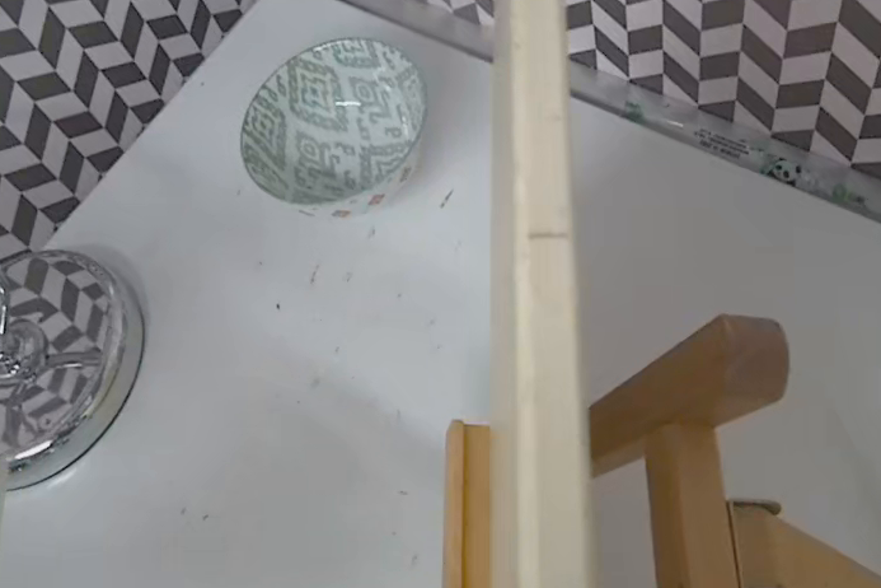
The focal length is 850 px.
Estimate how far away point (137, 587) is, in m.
0.468
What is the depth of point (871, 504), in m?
0.407
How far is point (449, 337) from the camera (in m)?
0.501
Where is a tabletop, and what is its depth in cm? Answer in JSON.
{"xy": [305, 505], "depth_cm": 46.9}
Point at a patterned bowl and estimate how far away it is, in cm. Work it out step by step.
Position in the image: (332, 125)
Opposite edges: (244, 110), (420, 136)
Apparent size = √((420 - 244)² + (136 - 110)²) = 178 px
Real size ≈ 12.3 cm
Distance = focal length · real size / apparent size = 850 · 12.3 / 178 = 58.7 cm
